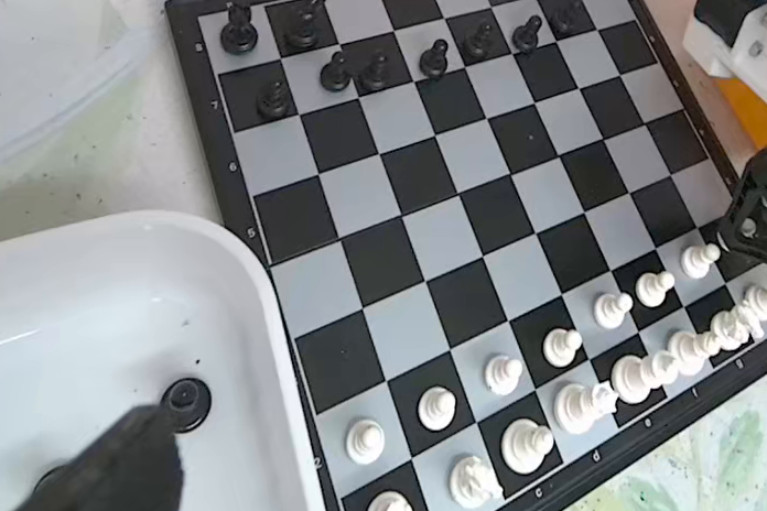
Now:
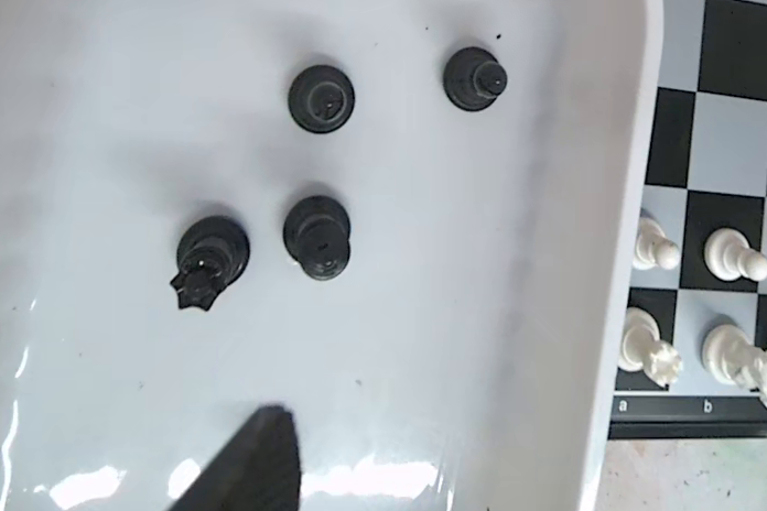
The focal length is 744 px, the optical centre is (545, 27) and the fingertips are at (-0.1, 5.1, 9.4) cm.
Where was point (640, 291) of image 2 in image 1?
[379, 480]
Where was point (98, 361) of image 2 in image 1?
out of view
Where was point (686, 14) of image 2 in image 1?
[329, 262]
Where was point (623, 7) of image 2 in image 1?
[251, 299]
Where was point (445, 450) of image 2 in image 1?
out of view
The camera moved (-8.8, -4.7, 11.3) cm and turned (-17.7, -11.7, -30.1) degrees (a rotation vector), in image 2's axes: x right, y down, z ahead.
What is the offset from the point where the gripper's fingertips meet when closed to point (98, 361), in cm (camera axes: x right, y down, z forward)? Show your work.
Same point in image 1: out of view, so can't triangulate
Depth ≈ 21.1 cm
Right of the camera ≈ -12.6 cm
Down from the camera ≈ 8.9 cm
Offset = (right, down, depth) - fingertips = (-12.6, 8.9, 21.1) - (-0.1, 5.1, 9.4) = (-12.5, 3.8, 11.7) cm
Would closing now pinch that exact spot? no
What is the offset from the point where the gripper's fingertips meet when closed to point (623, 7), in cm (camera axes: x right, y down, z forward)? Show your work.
Same point in image 1: (251, 299)
Lens distortion: small
Corrected for the turn = (251, 299) rotated by (17.7, 11.7, 30.1) degrees = (387, -69)
Shift in x = 387 - 623 = -236 px
Pixels from centre = 387 - 545 = -158 px
Depth = (focal length × move right - pixels from centre × move ahead) / shift = (744 × (-8.8) - (-158) × 11.3) / (-236) = (-6547.2 - (-1785.4)) / (-236) = -4761.8 / (-236) = 20.2 cm
Right of the camera = (x - centre x) × depth / focal length = (623 - 545) × 20.2 / 744 = 2.1 cm
Down from the camera = (y - centre y) × depth / focal length = (7 - 27) × 20.2 / 744 = -0.5 cm
Offset = (right, down, depth) - fingertips = (2.1, -0.5, 20.2) - (-0.1, 5.1, 9.4) = (2.2, -5.6, 10.8) cm
Would closing now pinch that exact spot? no
